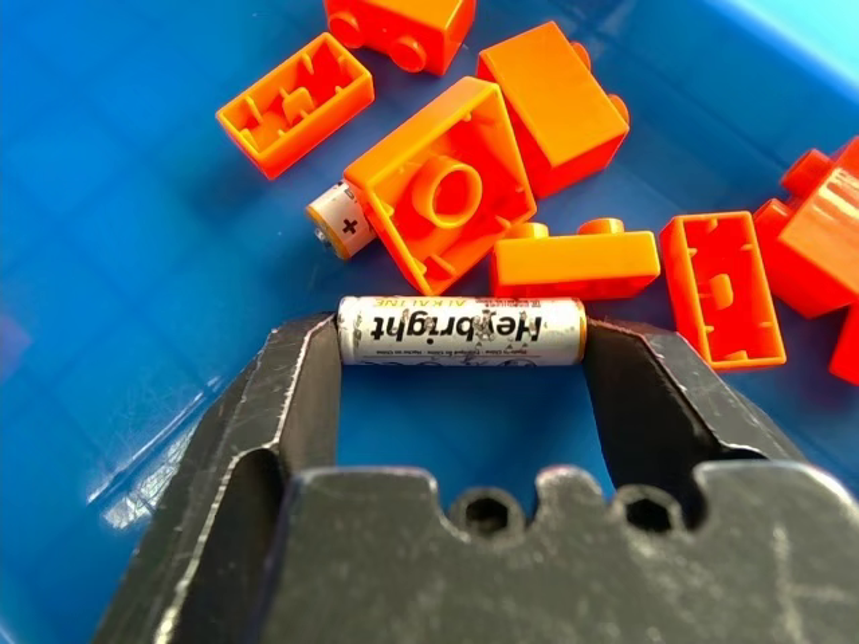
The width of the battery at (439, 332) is 0.013 meters.
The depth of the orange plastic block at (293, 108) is 0.121 meters.
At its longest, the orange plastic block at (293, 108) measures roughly 0.033 meters.
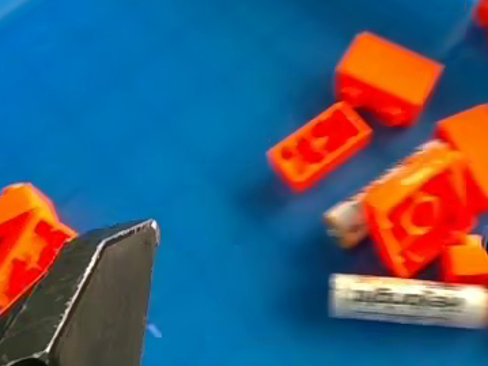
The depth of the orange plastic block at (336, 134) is 0.195 meters.
